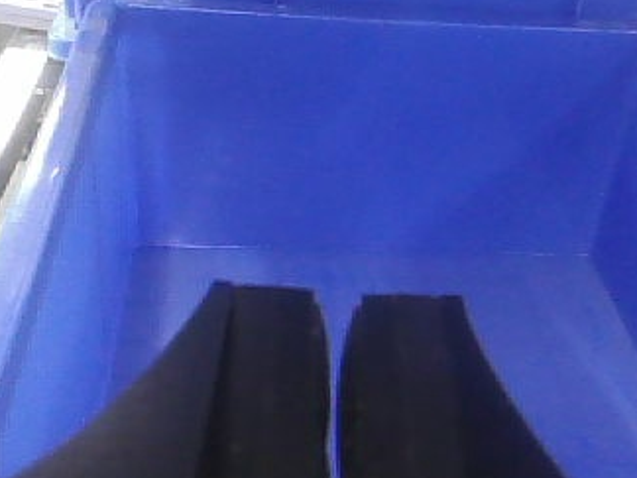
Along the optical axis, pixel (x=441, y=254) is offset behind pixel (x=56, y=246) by 0.27 meters.
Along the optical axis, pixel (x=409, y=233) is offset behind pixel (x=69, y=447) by 0.56 meters.
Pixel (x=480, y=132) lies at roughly 0.61 meters from the camera.
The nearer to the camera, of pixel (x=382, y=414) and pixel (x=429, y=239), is pixel (x=382, y=414).
